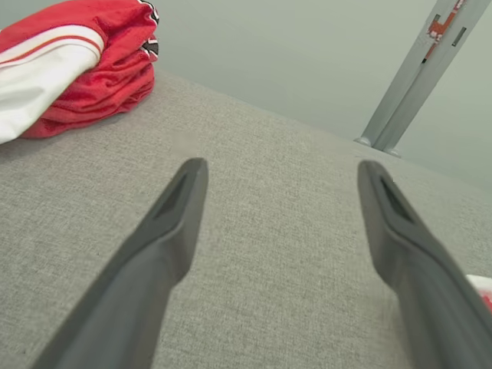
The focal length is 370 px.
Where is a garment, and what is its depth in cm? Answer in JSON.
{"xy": [57, 72], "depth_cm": 25.4}
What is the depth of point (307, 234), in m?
0.273
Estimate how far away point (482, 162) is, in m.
0.759
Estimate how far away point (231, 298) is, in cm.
21.3
